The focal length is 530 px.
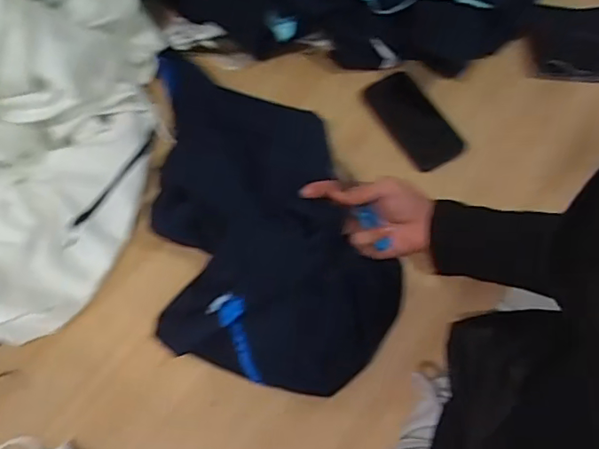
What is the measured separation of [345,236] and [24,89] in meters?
0.421

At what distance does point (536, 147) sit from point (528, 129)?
0.104ft

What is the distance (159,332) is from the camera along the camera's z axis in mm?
604

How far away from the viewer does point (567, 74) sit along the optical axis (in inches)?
30.36

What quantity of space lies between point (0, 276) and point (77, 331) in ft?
0.345

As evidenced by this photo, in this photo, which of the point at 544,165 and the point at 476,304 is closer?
the point at 476,304

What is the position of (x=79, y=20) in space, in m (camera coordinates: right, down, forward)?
(-0.289, -0.268, 0.673)

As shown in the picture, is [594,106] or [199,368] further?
[594,106]

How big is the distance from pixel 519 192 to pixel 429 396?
31.0cm

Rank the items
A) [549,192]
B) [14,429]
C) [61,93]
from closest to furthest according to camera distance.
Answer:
[14,429] → [61,93] → [549,192]

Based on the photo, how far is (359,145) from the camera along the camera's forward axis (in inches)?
28.20

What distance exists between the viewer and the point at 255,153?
665mm

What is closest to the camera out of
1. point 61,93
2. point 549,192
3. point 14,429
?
point 14,429

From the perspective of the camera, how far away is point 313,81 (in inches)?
29.88

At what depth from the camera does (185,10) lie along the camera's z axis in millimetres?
755

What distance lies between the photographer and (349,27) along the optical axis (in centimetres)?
72.1

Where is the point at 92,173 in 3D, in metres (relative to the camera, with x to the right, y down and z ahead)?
(-0.269, -0.066, 0.668)

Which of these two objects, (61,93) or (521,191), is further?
(521,191)

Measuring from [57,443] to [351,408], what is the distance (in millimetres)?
322

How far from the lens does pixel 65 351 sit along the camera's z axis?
58.5 cm

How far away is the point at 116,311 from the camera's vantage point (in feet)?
2.008

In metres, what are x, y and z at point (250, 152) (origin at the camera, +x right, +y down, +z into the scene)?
(-0.062, -0.092, 0.667)

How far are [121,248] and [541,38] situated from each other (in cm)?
65.9
